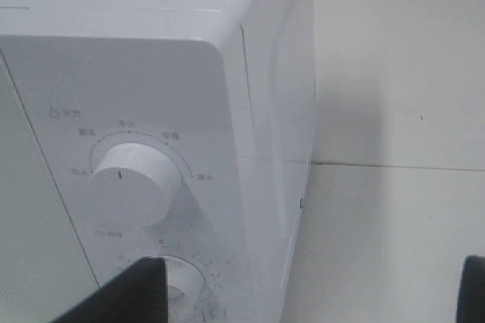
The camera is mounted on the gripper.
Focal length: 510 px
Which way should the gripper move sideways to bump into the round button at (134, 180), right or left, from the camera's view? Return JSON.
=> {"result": "left"}
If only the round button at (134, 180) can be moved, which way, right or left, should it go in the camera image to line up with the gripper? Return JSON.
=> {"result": "right"}
